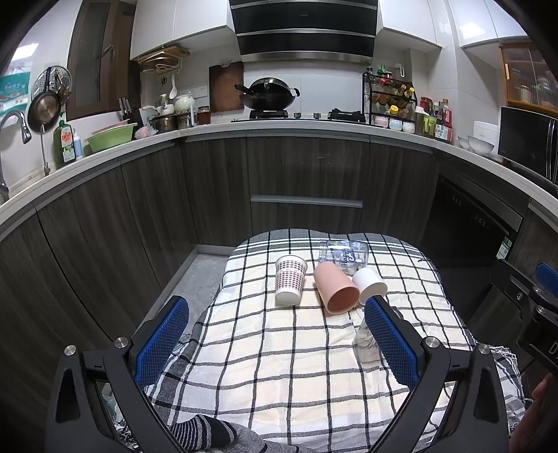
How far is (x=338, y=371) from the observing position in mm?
295

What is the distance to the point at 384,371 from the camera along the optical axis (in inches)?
11.04

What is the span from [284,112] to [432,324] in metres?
1.213

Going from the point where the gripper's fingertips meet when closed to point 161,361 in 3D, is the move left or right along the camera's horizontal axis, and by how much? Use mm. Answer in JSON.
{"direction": "left", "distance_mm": 49}

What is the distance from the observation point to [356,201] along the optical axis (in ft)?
3.406

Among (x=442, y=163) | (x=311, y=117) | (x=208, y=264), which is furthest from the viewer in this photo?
(x=208, y=264)

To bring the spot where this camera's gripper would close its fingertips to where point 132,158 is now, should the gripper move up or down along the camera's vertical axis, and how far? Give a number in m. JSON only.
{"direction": "up", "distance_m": 0.352}

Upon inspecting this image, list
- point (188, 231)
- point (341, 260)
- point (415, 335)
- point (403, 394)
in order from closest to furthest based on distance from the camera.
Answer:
point (415, 335) < point (403, 394) < point (341, 260) < point (188, 231)

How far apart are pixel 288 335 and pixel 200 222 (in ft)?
3.407

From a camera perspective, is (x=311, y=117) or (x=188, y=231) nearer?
(x=311, y=117)

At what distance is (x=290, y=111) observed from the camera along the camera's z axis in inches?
52.34

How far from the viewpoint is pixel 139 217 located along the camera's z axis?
0.778 meters

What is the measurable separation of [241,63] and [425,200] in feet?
4.904

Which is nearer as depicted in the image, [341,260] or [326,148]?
[341,260]

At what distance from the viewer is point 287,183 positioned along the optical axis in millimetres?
1046

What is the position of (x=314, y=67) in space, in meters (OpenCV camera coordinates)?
(0.258, -1.168, 1.120)

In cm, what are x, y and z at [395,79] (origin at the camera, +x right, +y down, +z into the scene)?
(78.7, -104.2, 97.0)

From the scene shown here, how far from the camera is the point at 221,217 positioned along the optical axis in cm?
120.3

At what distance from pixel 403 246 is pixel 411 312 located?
275 millimetres

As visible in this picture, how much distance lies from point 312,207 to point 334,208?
11.4cm

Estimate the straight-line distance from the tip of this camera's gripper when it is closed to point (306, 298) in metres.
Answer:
0.338

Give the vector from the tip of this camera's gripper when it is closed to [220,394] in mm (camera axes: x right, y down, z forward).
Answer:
(-85, 205, 124)

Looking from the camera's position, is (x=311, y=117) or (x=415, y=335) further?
(x=311, y=117)

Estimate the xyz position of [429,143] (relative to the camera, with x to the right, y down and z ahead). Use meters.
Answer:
(0.748, -0.458, 0.781)

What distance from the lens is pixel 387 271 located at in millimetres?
509

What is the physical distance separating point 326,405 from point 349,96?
1.618 meters

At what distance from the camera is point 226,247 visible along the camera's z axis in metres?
1.315
